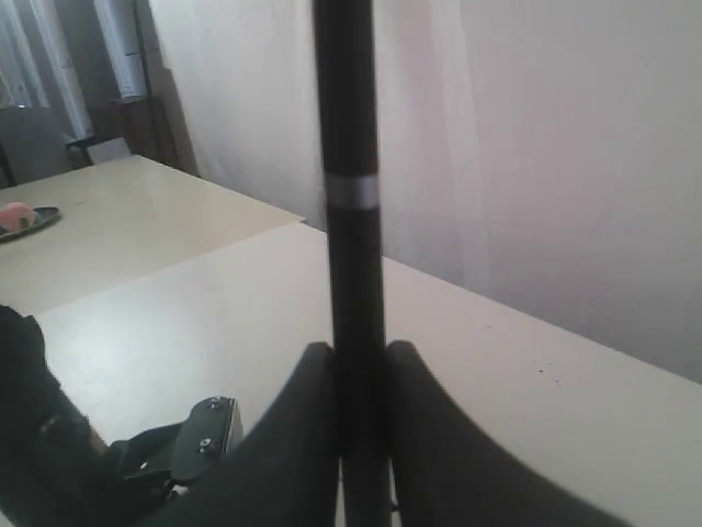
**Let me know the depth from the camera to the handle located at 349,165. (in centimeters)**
Looks like 8.8 cm.

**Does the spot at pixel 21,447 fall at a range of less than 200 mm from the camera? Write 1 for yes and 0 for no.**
0

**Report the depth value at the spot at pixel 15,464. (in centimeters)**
That's 28.2 cm.

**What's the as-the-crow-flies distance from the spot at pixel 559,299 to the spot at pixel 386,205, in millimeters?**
About 413 mm apart.

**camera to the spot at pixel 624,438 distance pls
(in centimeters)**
I'd say 46.0 cm.

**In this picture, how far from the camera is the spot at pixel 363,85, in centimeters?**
It's roughly 8.5 cm from the lens.

